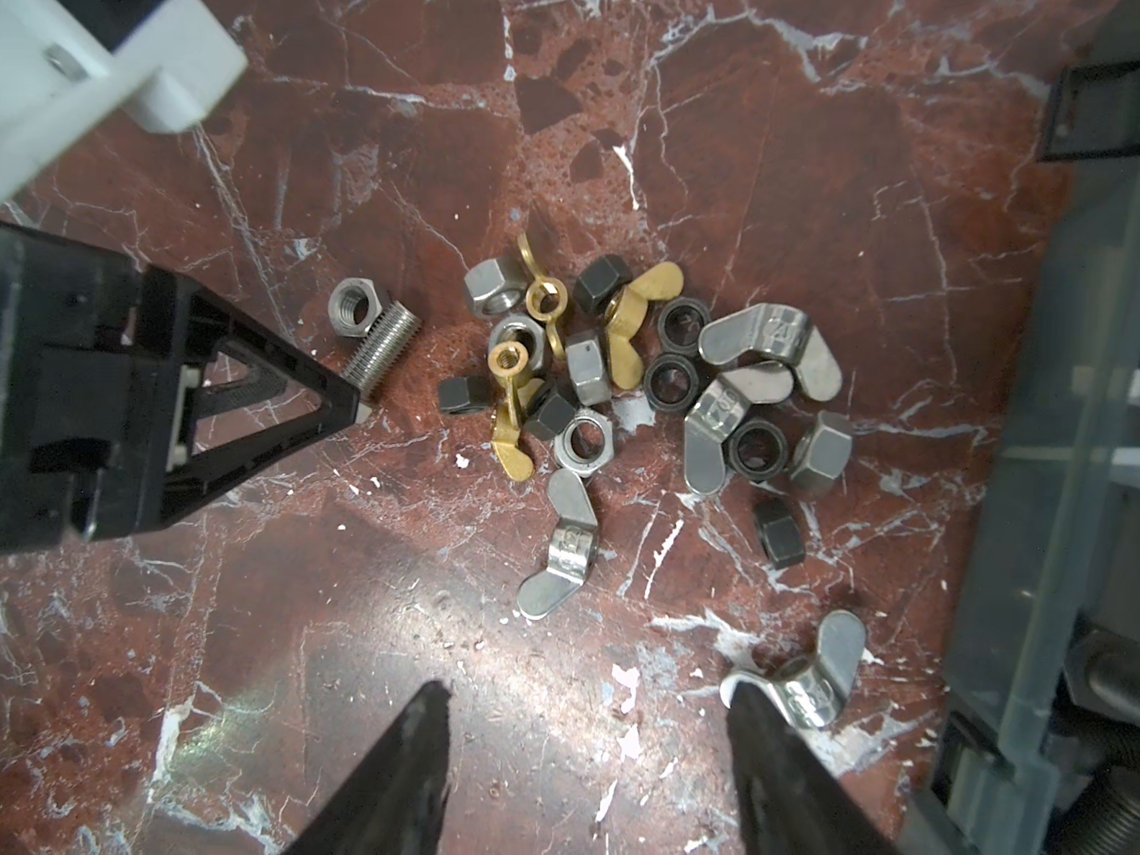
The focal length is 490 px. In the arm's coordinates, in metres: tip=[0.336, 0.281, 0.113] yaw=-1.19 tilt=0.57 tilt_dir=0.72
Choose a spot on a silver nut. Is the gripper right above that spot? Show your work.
Silver nut: pixel (497, 281)
Spot straight below the gripper: (642, 579)
Offset right in the image ≈ -0.053 m
Offset up in the image ≈ 0.107 m
Image right, in the arm's axes = (cos(yaw), sin(yaw)) = (cos(-1.19), sin(-1.19)) = (0.372, -0.928)
Image up, in the arm's axes = (-sin(yaw), cos(yaw)) = (0.928, 0.372)
Move = offset right · image right + offset up · image up = -0.053 · (0.372, -0.928) + 0.107 · (0.928, 0.372) = (0.080, 0.089) m
Goal = tip + move = (0.336, 0.281) + (0.080, 0.089) = (0.416, 0.370) m
Length of the move = √(0.080² + 0.089²) = 0.120 m
Lined up (within 0.02 m)? 0.120 ≥ 0.02, so no
